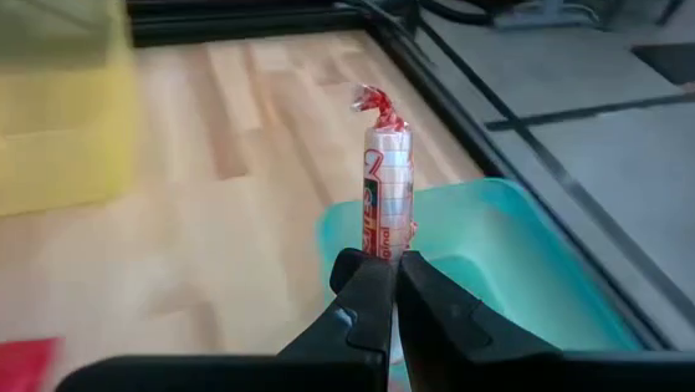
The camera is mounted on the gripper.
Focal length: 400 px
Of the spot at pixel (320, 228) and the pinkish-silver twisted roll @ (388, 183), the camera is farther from the spot at pixel (320, 228).
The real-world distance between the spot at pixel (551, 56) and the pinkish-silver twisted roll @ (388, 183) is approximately 277.1 centimeters.
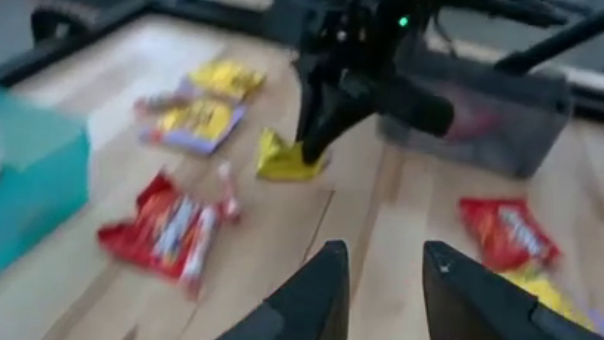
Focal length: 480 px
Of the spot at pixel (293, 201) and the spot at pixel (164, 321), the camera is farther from the spot at pixel (293, 201).
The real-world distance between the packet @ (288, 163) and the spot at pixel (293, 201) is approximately 3.5 centimeters.
